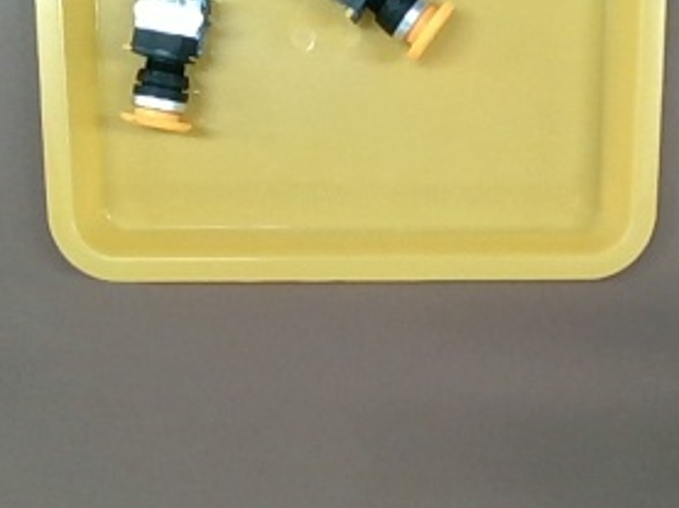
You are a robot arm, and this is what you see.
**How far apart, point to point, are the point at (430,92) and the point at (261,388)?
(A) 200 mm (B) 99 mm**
(A) 200 mm

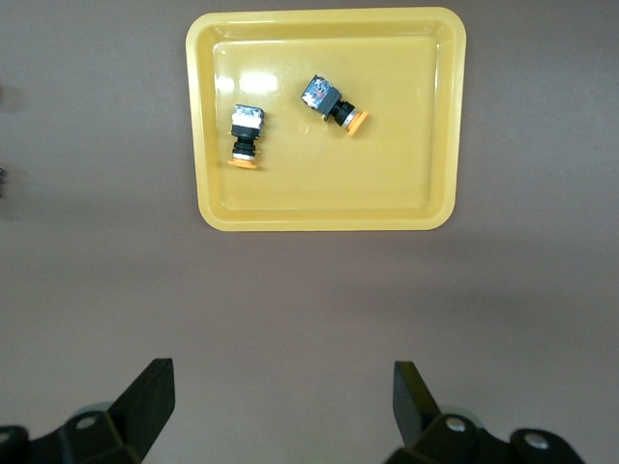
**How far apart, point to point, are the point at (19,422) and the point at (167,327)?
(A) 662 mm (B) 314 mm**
(B) 314 mm

